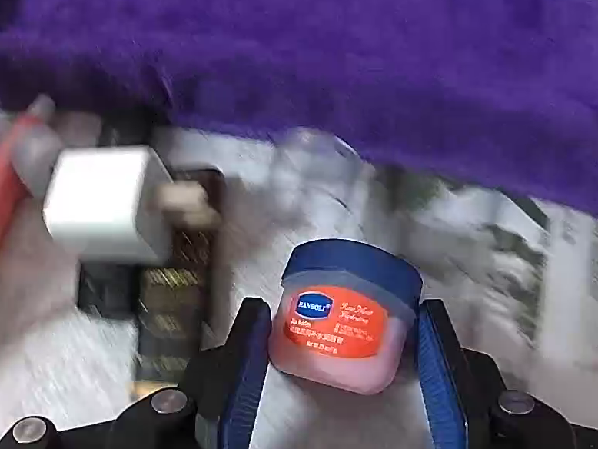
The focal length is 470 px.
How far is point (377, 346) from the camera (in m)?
0.108
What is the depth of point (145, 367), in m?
0.114
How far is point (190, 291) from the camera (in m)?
0.125
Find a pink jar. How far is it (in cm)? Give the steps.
Position in the image: (343, 319)
Opposite edges: (326, 382), (362, 243)
Size in pixels = √((362 - 326)² + (382 - 243)²) = 144 px
Real size ≈ 3.5 cm
Depth = focal length × real size / size in pixels = 470 × 3.5 / 144 = 11.4 cm
